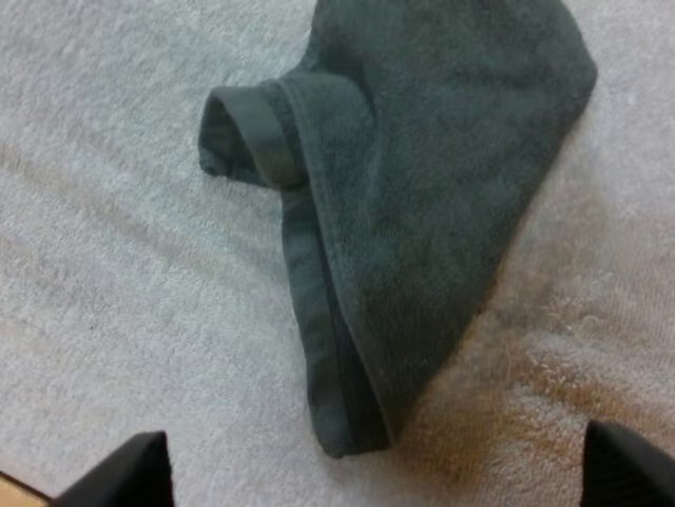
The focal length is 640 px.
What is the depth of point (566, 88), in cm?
32.3
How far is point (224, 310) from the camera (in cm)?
34.5
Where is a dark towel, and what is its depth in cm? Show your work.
Location: (408, 139)
Endpoints: (205, 103), (501, 257)
Size in the image = √((501 - 205)² + (257 - 103)²) = 334 px
True size ≈ 17.7 cm
Depth = focal length · true size / size in the image = 640 · 17.7 / 334 = 33.9 cm
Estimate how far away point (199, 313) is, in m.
0.346
